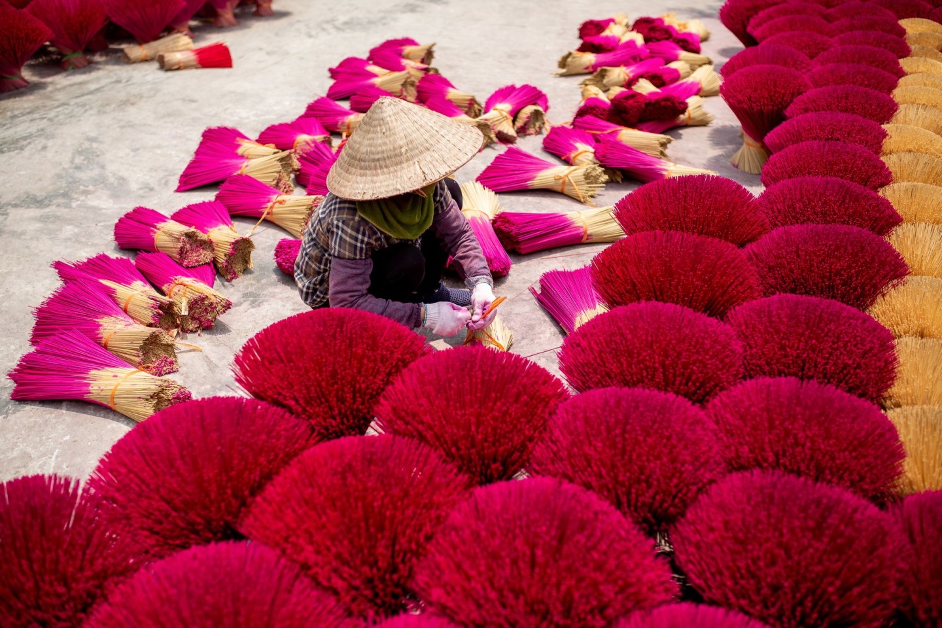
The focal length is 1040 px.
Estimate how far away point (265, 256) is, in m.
3.233
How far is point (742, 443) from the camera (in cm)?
181.9
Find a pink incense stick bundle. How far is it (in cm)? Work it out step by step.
Position in the image: (90, 379)
Edges: (17, 364), (188, 399)
Apparent size = √((188 − 17)² + (399 − 364)²) = 175 px
Real size ≈ 43.2 cm
Depth = focal length × real size ÷ apparent size = 1040 × 43.2 ÷ 175 = 256.7 cm
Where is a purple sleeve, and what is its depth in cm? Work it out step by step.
Position in the image: (460, 242)
Edges: (442, 186), (479, 282)
Apparent size = √((479 − 442)² + (282 − 186)²) = 103 px
Real size ≈ 27.4 cm
Depth = focal length × real size ÷ apparent size = 1040 × 27.4 ÷ 103 = 276.7 cm
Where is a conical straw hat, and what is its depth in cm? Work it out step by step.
Position in the image: (400, 152)
Edges: (327, 176), (475, 127)
Apparent size = √((475 − 327)² + (176 − 127)²) = 156 px
Real size ≈ 36.4 cm
Depth = focal length × real size ÷ apparent size = 1040 × 36.4 ÷ 156 = 242.7 cm
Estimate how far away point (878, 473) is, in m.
1.771
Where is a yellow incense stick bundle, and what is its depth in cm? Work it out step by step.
Position in the image: (157, 48)
Edges: (124, 55), (192, 40)
Apparent size = √((192 − 124)² + (55 − 40)²) = 70 px
Real size ≈ 31.2 cm
Depth = focal length × real size ÷ apparent size = 1040 × 31.2 ÷ 70 = 463.5 cm
